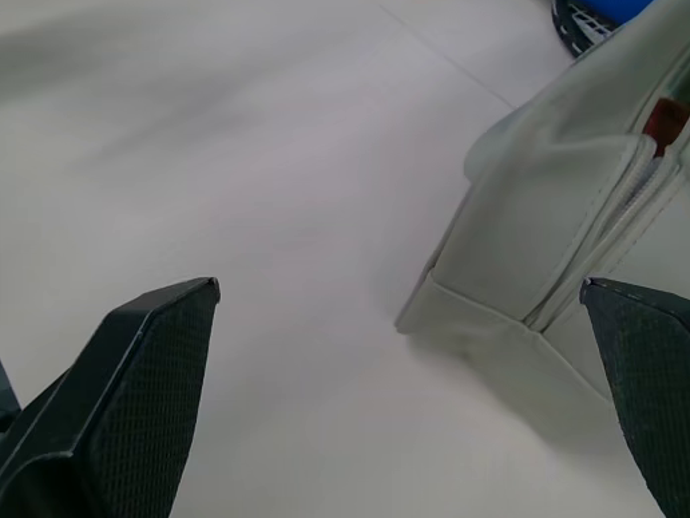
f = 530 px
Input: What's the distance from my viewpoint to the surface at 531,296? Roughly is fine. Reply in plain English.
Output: The surface at 531,296 has a depth from the camera of 19cm.
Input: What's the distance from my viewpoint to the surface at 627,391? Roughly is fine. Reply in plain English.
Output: The surface at 627,391 has a depth from the camera of 9cm.
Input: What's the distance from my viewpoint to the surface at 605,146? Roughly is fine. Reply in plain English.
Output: The surface at 605,146 has a depth from the camera of 18cm.
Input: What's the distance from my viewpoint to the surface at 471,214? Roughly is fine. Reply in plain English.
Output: The surface at 471,214 has a depth from the camera of 20cm.
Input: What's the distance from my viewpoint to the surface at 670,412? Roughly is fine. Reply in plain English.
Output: The surface at 670,412 has a depth from the camera of 7cm.
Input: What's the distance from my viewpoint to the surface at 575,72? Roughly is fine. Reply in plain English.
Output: The surface at 575,72 has a depth from the camera of 19cm.
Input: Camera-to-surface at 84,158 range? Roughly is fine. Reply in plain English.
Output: The distance between the lens and the surface at 84,158 is 34cm.
